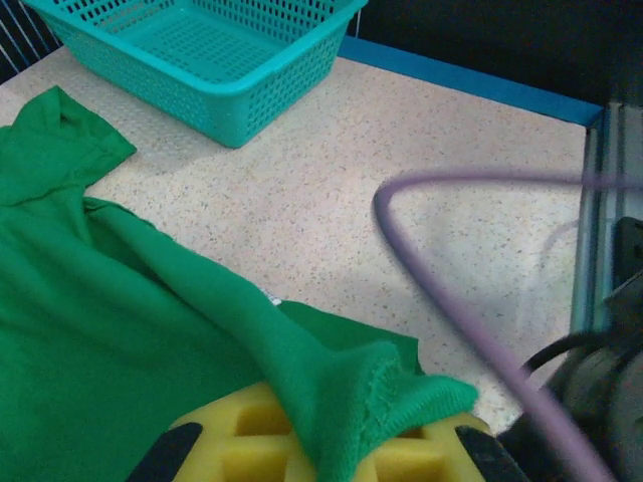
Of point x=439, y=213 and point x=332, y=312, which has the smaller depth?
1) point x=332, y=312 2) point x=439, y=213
1) point x=332, y=312
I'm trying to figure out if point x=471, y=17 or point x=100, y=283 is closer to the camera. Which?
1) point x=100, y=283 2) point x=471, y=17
1) point x=100, y=283
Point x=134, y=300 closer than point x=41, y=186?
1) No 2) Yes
2) Yes
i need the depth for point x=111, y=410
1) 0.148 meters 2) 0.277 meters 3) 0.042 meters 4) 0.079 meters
2) 0.277 meters
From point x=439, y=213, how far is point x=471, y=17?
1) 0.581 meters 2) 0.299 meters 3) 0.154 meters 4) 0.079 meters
2) 0.299 meters
